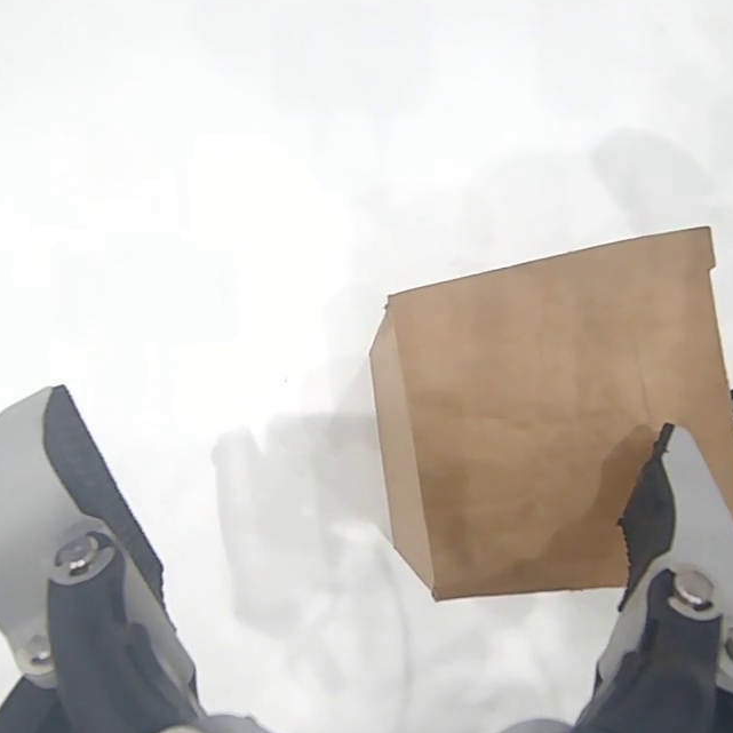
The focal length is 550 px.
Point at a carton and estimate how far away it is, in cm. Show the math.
Location: (551, 409)
Opposite edges: (528, 261), (589, 587)
Size in the image = sqrt((589 - 528)**2 + (587 - 261)**2) = 332 px
Physical size ~ 8.1 cm
Depth = focal length * physical size / size in the image = 550 * 8.1 / 332 = 13.4 cm
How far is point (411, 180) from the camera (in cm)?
23.4
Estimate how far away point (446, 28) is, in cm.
24.3
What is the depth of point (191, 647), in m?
0.206
